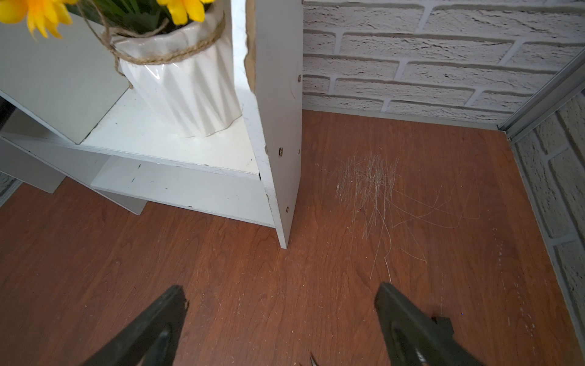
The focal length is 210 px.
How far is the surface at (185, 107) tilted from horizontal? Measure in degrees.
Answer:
87
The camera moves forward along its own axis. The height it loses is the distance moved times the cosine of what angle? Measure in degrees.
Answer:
29
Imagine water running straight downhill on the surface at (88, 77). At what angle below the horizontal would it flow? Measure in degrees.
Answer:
82
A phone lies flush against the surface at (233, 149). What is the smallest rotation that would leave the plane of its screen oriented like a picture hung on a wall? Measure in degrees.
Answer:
90
